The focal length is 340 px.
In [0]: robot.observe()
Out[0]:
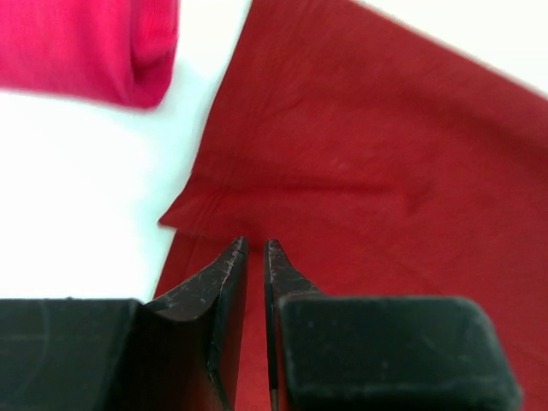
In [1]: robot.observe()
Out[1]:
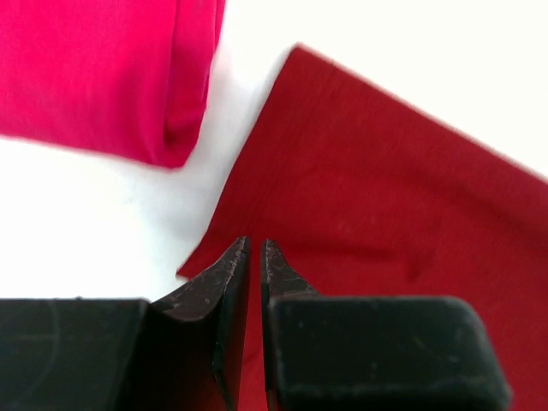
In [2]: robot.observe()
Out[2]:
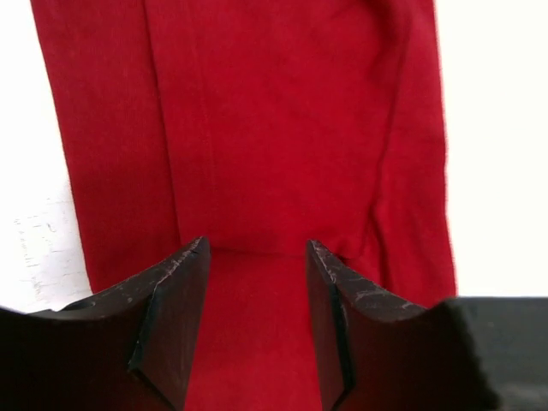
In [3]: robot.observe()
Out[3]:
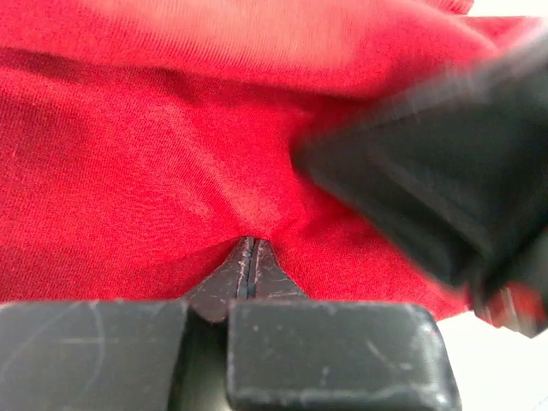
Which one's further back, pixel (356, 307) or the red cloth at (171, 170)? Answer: The red cloth at (171, 170).
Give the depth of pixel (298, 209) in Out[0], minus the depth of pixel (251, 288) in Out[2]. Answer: -0.028 meters.
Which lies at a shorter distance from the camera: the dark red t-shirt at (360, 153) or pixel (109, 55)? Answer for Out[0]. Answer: Pixel (109, 55).
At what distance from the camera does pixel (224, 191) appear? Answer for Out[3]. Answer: 0.133 meters.
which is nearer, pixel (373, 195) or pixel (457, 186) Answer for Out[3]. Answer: Pixel (457, 186).
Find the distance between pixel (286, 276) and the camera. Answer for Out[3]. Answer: 0.098 meters.
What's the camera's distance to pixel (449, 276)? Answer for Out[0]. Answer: 0.186 meters.
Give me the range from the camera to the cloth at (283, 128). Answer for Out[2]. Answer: 0.207 meters.
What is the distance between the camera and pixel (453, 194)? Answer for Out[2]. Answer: 0.249 meters.
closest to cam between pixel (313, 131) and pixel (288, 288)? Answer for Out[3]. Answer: Pixel (288, 288).
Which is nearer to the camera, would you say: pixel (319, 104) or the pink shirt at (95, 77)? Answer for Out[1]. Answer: The pink shirt at (95, 77).
